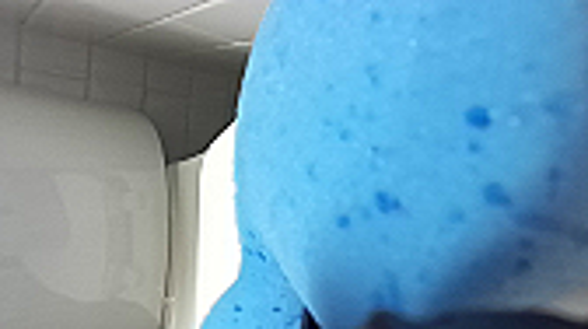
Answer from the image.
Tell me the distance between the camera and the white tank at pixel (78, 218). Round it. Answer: Approximately 31 cm.
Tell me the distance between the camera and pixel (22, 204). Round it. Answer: Approximately 28 cm.
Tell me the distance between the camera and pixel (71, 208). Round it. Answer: Approximately 30 cm.
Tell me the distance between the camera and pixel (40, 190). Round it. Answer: Approximately 29 cm.
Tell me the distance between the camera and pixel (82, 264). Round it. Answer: Approximately 32 cm.
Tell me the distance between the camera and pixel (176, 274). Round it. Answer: Approximately 37 cm.
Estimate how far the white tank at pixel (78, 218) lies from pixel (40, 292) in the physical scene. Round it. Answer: About 8 cm.
